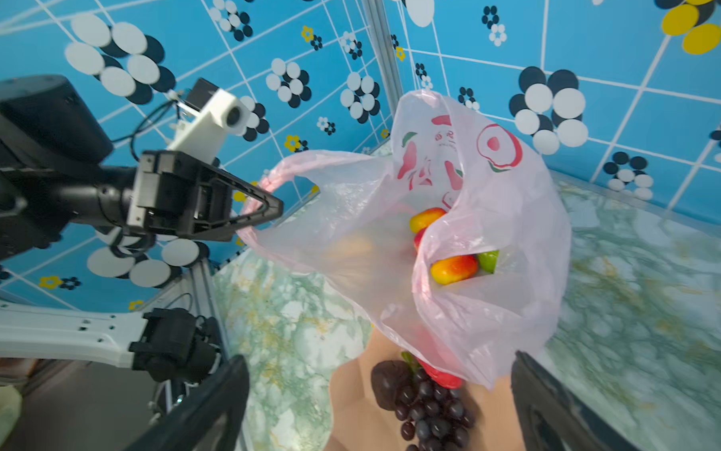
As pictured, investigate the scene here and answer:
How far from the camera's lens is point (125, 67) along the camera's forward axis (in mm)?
528

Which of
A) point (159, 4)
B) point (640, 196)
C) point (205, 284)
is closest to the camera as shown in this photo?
point (640, 196)

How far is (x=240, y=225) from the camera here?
26.2cm

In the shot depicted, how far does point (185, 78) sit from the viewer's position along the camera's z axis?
579 millimetres

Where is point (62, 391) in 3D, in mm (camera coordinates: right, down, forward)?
(-646, 335, 646)

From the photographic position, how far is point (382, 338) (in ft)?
1.322

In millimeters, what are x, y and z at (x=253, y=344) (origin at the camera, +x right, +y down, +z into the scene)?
(-204, 217, 544)

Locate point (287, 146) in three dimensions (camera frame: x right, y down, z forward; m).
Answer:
(-0.199, -0.209, 0.759)

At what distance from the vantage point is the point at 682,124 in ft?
1.173

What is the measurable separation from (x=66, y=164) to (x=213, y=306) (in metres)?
0.477

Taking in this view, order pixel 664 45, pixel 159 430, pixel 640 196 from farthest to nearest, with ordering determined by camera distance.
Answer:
pixel 640 196, pixel 664 45, pixel 159 430

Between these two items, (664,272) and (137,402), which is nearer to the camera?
(664,272)

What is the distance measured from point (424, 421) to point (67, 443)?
689 mm

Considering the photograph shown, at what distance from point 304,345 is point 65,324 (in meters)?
0.333

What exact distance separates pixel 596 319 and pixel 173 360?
2.087 ft

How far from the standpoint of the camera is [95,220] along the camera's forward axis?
0.866 feet

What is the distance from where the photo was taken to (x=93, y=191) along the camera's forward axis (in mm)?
259

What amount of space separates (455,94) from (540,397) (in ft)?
2.391

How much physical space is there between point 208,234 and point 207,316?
1.527ft

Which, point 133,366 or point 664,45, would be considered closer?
point 664,45

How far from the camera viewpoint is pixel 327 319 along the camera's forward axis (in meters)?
0.517

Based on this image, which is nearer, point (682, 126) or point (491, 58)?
point (682, 126)

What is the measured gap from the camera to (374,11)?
0.697 meters
